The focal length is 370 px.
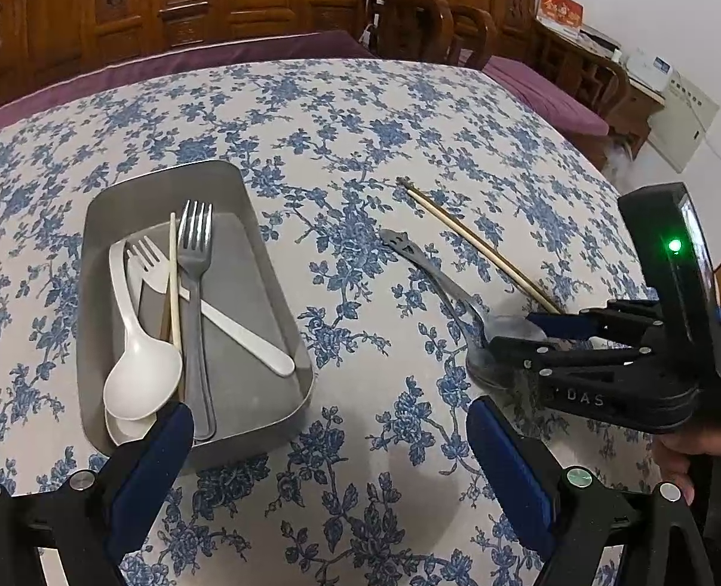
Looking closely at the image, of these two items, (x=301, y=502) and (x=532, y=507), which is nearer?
(x=532, y=507)

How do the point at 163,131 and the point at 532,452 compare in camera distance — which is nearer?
the point at 532,452

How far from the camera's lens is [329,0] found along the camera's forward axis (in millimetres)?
945

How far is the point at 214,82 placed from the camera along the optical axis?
46.6cm

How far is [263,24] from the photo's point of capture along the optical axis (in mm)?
931

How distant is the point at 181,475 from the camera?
17.4 cm

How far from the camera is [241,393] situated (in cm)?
21.0

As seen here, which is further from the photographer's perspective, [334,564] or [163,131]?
[163,131]

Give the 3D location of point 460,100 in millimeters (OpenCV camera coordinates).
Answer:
(171, -316, 533)

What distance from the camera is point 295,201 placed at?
319mm

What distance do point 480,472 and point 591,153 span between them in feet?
4.185

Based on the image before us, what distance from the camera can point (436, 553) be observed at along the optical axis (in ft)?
0.560

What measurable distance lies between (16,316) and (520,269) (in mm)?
446

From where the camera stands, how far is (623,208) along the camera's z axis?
0.127 m

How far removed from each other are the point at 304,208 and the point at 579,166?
0.452 metres

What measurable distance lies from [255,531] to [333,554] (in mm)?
45

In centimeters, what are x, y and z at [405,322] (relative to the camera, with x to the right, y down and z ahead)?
(3.2, 2.1, 26.2)

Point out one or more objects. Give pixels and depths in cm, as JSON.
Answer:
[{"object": "grey metal tray", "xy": [260, 256], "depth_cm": 26.6}, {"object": "purple cushion", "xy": [546, 92], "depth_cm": 97.5}, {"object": "white spoon", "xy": [135, 368], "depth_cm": 18.8}, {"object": "white fork", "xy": [212, 308], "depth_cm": 23.4}, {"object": "chopstick", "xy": [175, 277], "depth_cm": 23.6}]
